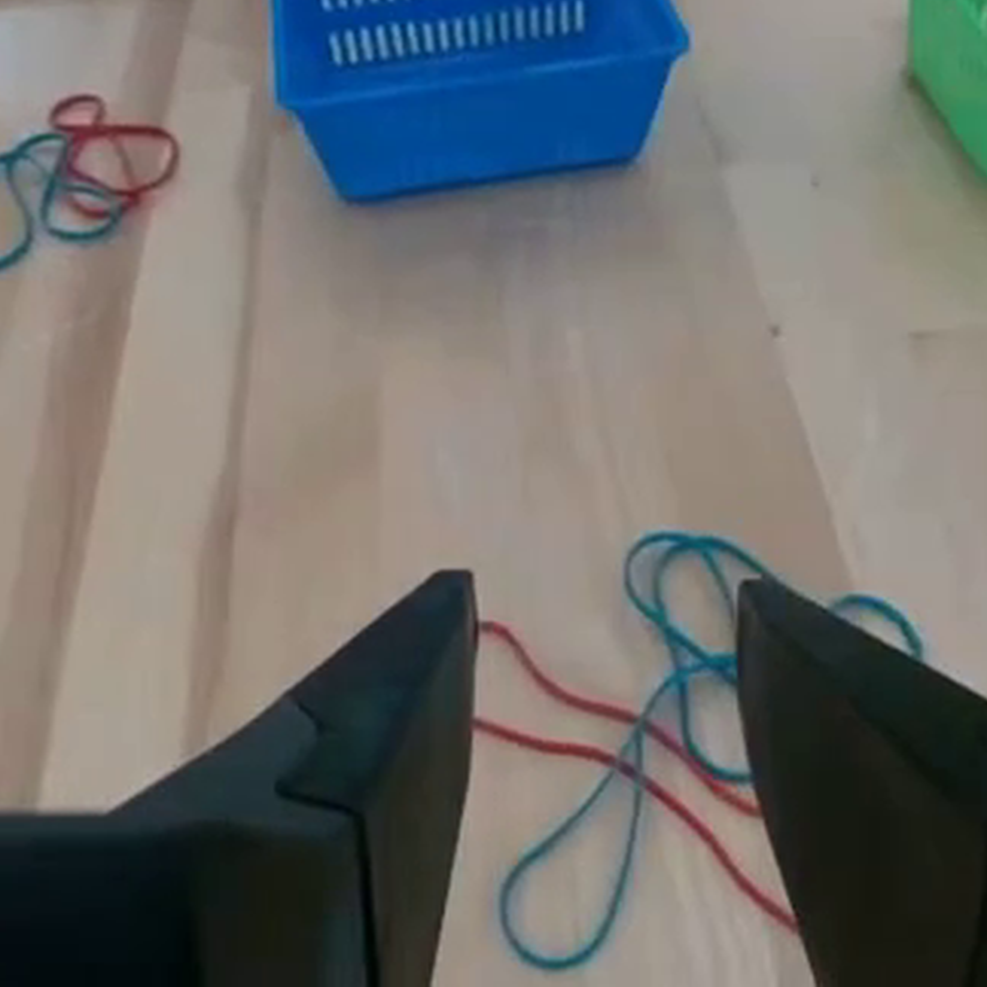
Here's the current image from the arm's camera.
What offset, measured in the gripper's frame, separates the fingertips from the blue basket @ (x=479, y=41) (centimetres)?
You'd move 3.1 centimeters left, 6.9 centimeters up and 39.2 centimeters forward.
